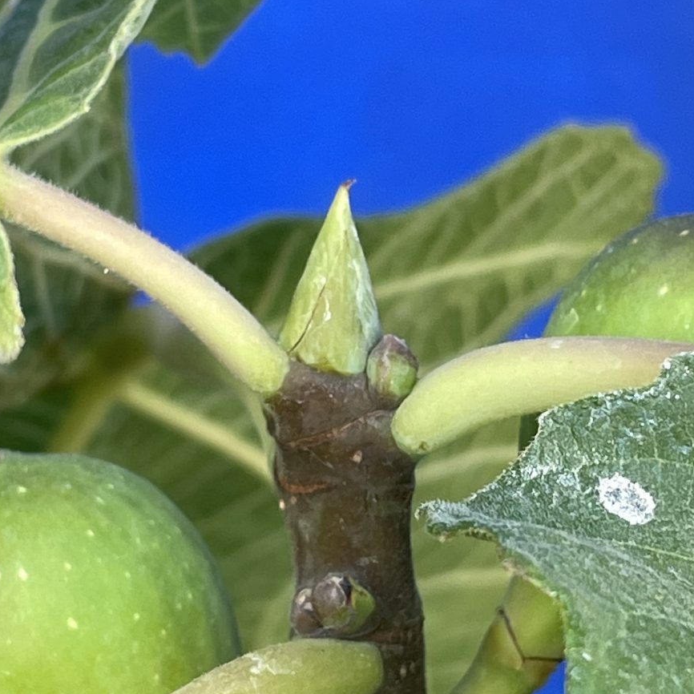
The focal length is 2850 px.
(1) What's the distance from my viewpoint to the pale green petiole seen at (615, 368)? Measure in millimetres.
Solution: ~263 mm
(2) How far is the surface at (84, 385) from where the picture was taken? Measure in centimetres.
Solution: ~40.5 cm
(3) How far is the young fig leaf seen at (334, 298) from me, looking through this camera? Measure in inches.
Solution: ~10.7 in
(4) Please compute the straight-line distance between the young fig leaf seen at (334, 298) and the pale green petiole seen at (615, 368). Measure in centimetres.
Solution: ~2.9 cm
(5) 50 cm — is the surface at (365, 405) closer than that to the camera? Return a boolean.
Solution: true
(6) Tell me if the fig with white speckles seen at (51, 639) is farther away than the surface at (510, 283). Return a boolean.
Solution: false
